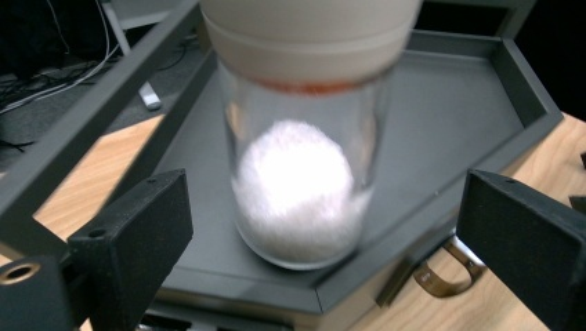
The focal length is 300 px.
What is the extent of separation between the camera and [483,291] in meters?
0.222

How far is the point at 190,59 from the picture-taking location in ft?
7.209

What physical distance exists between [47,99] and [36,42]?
40.4 centimetres

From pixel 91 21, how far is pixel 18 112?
0.765m

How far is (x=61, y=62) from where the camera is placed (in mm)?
1959

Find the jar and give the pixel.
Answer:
(300, 186)

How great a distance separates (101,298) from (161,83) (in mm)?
2163

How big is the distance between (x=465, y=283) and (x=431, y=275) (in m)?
0.025

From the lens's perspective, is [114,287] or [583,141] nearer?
[114,287]

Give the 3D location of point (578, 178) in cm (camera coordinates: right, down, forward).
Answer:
(29.0, 1.4, 30.0)

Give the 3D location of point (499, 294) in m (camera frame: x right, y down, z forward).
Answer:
(0.155, 0.097, 0.221)

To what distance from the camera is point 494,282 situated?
22.7 centimetres

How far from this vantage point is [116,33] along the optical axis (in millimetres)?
1954

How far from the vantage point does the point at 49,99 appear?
1.747 m

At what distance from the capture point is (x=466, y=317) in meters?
0.210

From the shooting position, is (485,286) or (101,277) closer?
(101,277)

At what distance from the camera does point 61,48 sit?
1932 mm

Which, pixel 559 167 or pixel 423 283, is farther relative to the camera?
pixel 559 167
